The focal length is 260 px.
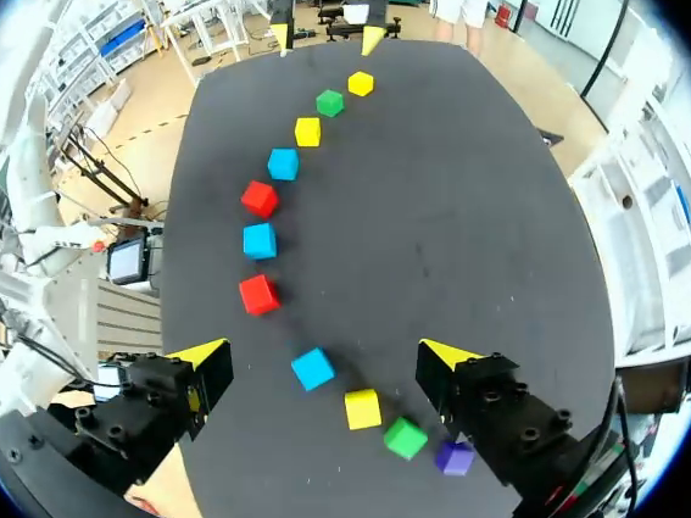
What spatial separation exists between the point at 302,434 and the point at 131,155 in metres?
2.237

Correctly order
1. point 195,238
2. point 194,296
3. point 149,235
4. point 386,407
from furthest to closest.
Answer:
point 149,235 → point 195,238 → point 194,296 → point 386,407

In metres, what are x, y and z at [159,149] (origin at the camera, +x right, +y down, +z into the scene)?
(-1.327, -0.785, 1.363)

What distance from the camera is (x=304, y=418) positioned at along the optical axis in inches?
9.08

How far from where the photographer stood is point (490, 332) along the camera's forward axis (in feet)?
0.841

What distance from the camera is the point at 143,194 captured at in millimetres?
1242

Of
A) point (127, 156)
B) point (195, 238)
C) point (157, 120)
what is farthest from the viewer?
point (157, 120)

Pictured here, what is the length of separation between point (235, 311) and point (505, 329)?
12.38 inches

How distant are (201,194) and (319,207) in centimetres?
17.7

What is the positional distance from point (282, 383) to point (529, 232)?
0.369 metres

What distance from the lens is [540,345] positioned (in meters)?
0.246

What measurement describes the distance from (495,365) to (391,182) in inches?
11.14

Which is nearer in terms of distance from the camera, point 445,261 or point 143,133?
point 445,261

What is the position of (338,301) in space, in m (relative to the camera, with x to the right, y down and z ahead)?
(-0.008, 0.045, 0.271)

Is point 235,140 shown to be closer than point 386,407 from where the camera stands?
No

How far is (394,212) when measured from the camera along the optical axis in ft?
0.997

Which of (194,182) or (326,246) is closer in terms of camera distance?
(326,246)

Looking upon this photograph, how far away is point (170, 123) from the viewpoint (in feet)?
4.751

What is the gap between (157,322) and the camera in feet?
1.806

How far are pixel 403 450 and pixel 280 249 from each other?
0.839 ft

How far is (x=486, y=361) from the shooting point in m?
0.072

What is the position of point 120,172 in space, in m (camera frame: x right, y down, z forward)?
(-1.707, -0.655, 1.311)

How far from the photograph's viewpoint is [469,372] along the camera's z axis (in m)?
0.066
